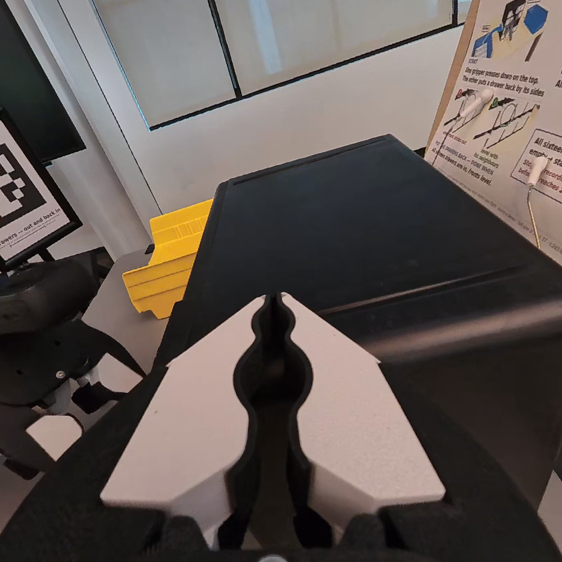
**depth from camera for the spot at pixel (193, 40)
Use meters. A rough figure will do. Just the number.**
2.64

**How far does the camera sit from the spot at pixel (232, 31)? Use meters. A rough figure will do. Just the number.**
2.64

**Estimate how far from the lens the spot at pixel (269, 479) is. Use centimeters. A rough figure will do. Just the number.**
15

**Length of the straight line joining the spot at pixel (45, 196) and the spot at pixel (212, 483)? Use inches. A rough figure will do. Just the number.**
45

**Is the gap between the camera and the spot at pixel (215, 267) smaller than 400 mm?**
yes

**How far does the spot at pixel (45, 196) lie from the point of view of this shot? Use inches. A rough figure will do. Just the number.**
39

